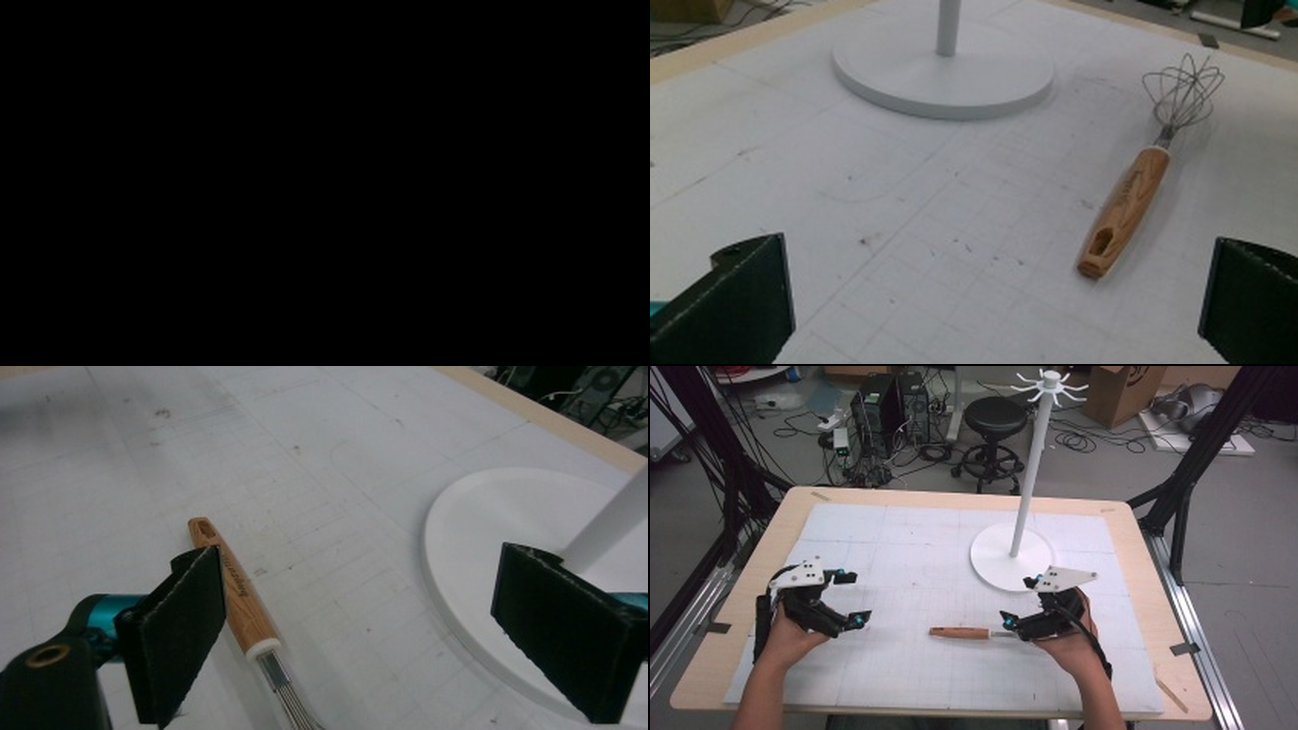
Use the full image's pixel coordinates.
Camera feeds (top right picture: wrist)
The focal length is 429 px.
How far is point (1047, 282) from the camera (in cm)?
23.6
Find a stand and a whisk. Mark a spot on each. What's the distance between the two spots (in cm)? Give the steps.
Stand: at (946, 67), depth: about 38.7 cm
Whisk: at (1143, 170), depth: about 28.0 cm
Gap across the image: about 16.9 cm
Depth gap = 38.7 - 28.0 = 10.7 cm
Straight-line distance = sqrt(gap across the image^2 + depth gap^2) = sqrt(16.9^2 + 10.7^2) = 20.0 cm
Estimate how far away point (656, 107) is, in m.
0.320
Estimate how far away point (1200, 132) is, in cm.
37.2
